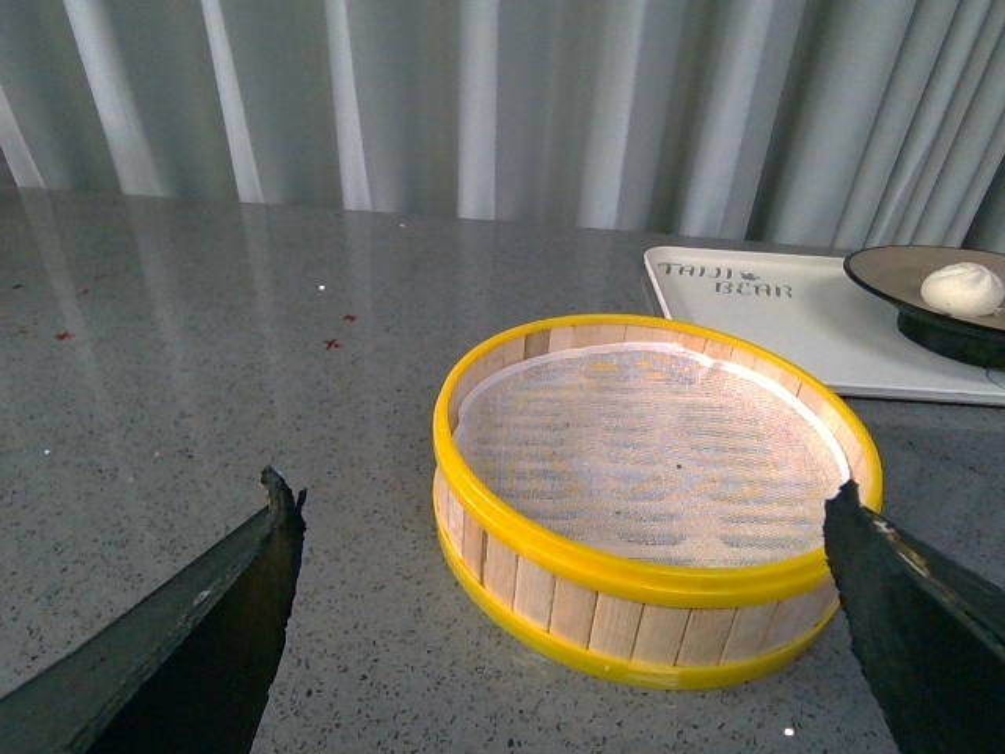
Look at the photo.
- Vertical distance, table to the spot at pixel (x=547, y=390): 3.3 centimetres
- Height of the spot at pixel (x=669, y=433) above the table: 2.9 centimetres
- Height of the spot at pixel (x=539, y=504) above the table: 2.9 centimetres
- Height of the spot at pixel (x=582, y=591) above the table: 4.8 centimetres
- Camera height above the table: 24.7 centimetres
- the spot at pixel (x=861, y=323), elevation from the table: 0.0 centimetres
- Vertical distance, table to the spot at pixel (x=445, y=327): 0.0 centimetres
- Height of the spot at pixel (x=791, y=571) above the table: 6.4 centimetres
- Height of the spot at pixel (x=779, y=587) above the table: 6.1 centimetres
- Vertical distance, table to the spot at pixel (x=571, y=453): 2.8 centimetres
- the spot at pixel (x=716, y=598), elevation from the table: 5.9 centimetres
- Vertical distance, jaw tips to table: 17.4 centimetres
